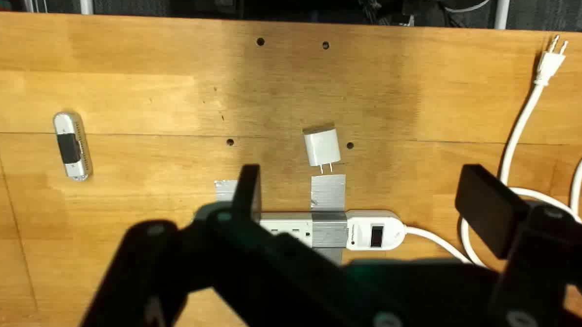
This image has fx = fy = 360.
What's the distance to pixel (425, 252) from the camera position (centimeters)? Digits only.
51.8

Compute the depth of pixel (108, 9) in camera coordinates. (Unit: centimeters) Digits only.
115.7

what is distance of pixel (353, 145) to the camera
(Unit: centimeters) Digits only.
48.0

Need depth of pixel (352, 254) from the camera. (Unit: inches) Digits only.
20.5

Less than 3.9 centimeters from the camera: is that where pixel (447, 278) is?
no

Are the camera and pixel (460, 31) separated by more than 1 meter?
no

